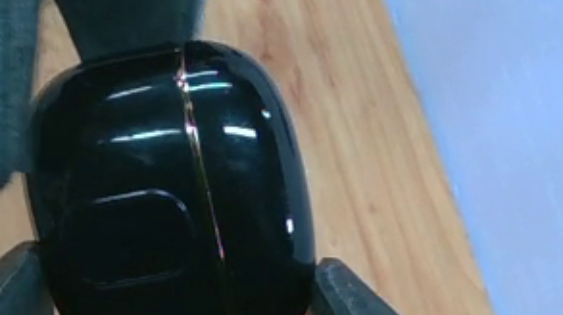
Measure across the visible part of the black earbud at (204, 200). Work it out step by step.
Physical span ≈ 4.2 cm
Endpoints: (37, 234), (304, 181)
Apparent span = √((304 - 37)² + (234 - 181)²) = 272 px
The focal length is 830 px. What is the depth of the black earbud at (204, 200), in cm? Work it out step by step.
Depth = focal length · physical span / apparent span = 830 · 4.2 / 272 = 12.8 cm
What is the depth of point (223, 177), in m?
0.123
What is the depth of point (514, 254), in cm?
67.0
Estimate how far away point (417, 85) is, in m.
0.714
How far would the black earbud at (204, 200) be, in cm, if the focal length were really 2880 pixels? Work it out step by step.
Depth = focal length · physical span / apparent span = 2880 · 4.2 / 272 = 44.5 cm
